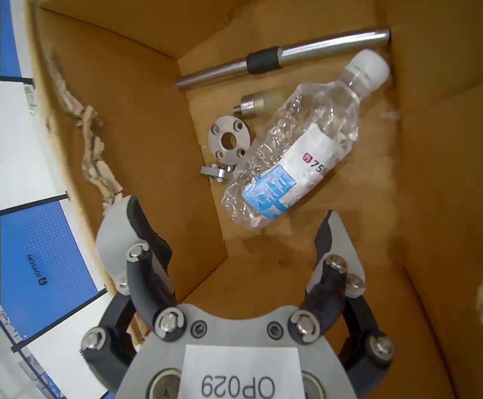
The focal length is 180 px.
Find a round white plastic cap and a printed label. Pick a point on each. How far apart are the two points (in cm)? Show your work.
Round white plastic cap: at (368, 65), depth: about 13.6 cm
Printed label: at (309, 160), depth: about 14.9 cm
Difference across the image: about 8.8 cm
Depth difference = 14.9 - 13.6 = 1.3 cm
Straight-line distance = sqrt(difference across the image^2 + depth difference^2) = sqrt(8.8^2 + 1.3^2) = 8.9 cm
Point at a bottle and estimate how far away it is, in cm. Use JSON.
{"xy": [312, 132], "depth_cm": 14.6}
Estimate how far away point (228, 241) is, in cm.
28.3
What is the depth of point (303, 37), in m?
0.159
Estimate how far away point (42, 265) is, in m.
1.877
